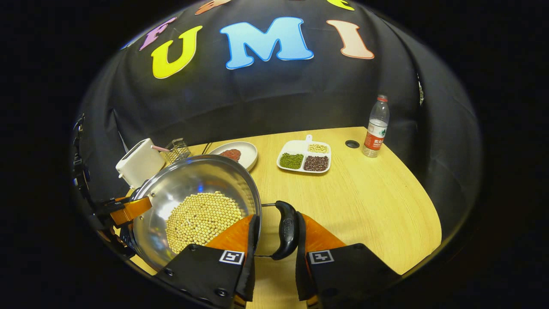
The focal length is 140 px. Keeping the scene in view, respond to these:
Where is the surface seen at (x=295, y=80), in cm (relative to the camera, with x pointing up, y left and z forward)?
(35.5, -8.2, 47.7)

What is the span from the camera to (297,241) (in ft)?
0.306

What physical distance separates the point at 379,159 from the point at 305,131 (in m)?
0.348

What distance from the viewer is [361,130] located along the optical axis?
550mm

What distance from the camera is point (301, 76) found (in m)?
0.463

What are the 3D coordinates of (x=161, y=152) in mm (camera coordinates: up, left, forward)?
(38, 671, 612)

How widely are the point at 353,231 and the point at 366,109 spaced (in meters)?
0.610

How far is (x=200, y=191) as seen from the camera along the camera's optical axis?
0.804ft

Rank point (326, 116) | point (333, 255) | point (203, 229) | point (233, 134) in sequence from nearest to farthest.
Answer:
point (333, 255), point (203, 229), point (326, 116), point (233, 134)

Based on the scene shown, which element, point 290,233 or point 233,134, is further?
point 233,134

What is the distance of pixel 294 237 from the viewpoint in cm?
9.5

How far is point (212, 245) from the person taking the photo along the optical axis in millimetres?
73

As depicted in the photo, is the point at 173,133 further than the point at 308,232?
Yes

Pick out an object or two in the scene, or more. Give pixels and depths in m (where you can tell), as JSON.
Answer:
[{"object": "pot", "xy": [193, 184], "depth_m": 0.247}, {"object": "water bottle", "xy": [376, 128]}]

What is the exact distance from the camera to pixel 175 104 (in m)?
0.508

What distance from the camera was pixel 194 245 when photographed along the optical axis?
62 mm

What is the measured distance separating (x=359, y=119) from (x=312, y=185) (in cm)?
48.8

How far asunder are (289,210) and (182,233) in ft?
0.650
